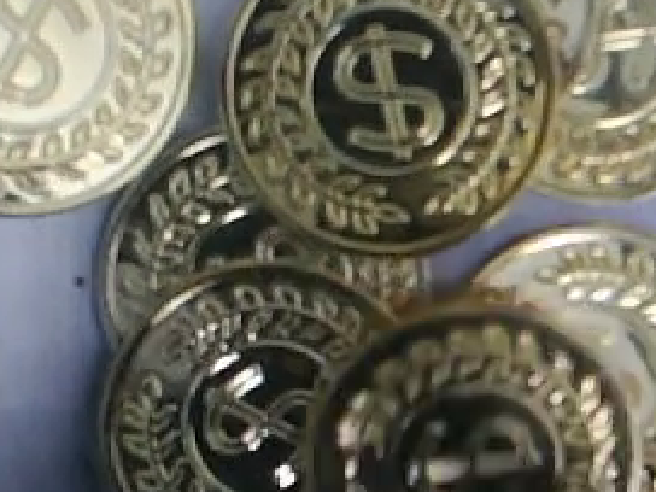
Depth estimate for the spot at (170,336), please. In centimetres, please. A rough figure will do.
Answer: 12
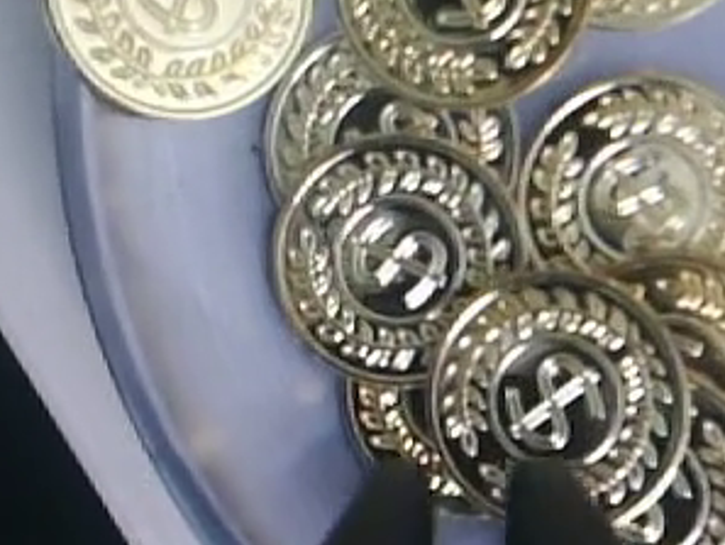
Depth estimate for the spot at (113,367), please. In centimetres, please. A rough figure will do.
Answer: 16
